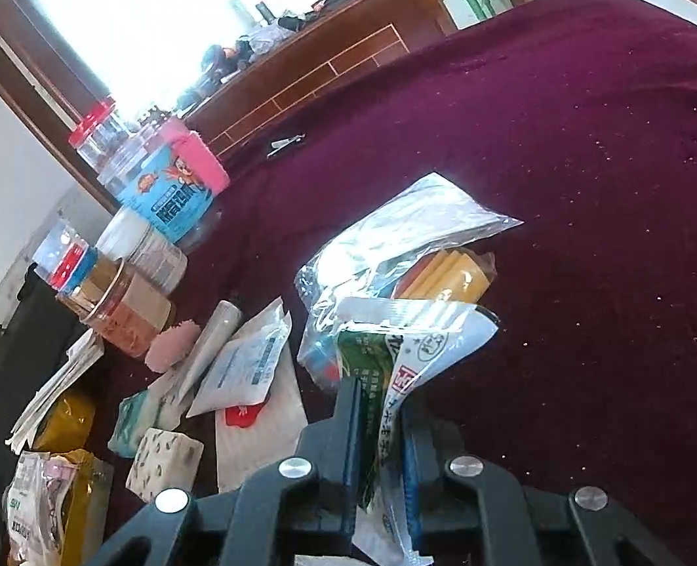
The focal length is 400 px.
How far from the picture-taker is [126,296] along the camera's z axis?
1.202 feet

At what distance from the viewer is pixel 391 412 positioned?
0.10 m

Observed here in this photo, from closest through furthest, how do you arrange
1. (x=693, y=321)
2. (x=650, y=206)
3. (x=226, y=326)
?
(x=693, y=321)
(x=650, y=206)
(x=226, y=326)

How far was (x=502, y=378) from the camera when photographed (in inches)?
6.49

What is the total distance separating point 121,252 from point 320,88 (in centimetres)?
84.6

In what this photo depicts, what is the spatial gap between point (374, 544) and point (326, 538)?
0.04m

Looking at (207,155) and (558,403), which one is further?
(207,155)

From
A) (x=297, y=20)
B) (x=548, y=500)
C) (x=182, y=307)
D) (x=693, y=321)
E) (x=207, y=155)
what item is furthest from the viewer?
(x=297, y=20)

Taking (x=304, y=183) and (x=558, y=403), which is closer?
(x=558, y=403)

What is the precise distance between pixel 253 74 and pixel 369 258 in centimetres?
103.5

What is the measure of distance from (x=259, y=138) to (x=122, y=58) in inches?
46.82

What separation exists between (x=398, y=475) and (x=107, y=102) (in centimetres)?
51.0

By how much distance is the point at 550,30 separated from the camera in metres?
0.35

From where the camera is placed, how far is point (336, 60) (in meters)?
0.99

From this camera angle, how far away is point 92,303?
348 millimetres

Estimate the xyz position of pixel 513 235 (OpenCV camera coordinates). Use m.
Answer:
(0.092, -0.027, 0.212)

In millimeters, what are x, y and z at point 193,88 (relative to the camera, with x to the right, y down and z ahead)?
(-566, -688, 1245)

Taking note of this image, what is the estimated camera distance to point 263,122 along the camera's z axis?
1.15 metres

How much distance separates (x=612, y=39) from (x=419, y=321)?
37.9cm

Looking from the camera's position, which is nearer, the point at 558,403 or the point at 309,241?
the point at 558,403

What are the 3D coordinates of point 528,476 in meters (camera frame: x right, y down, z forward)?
(0.068, 0.075, 0.131)

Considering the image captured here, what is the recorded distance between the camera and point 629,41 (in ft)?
0.85

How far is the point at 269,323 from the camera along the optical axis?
27.8cm
